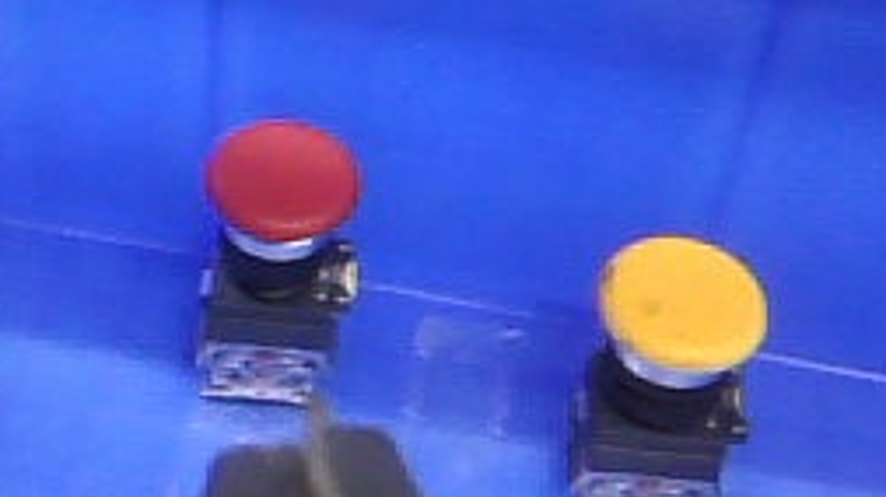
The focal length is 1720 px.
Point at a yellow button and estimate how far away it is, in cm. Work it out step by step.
Pixel: (684, 302)
Edge pixels: (600, 306), (765, 306)
Size in the image = 765 - 600 = 165 px
Actual size ≈ 3.8 cm
Depth = focal length · actual size / size in the image = 1720 · 3.8 / 165 = 39.6 cm
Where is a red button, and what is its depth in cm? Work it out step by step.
Pixel: (278, 173)
Edge pixels: (208, 180), (358, 180)
Size in the image = 358 - 208 = 150 px
Actual size ≈ 3.7 cm
Depth = focal length · actual size / size in the image = 1720 · 3.7 / 150 = 42.4 cm
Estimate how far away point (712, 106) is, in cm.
44.0
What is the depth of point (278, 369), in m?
0.46
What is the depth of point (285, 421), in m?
0.47
